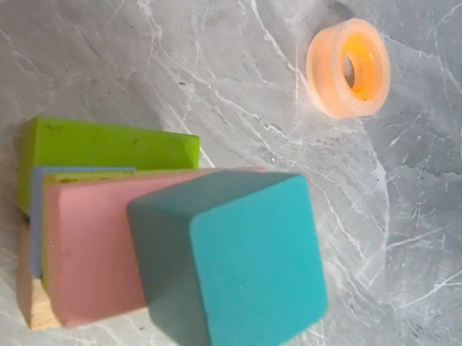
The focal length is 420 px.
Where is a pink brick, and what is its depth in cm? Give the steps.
Location: (91, 254)
Edges: (122, 178), (128, 312)
Size in pixels = √((128 − 122)² + (312 − 178)²) = 134 px
True size ≈ 3.0 cm
Distance from the camera = focal length × true size ÷ size in pixels = 420 × 3.0 ÷ 134 = 9.4 cm
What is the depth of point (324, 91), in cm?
23.1
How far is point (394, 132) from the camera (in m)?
0.277
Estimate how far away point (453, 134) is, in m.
0.316
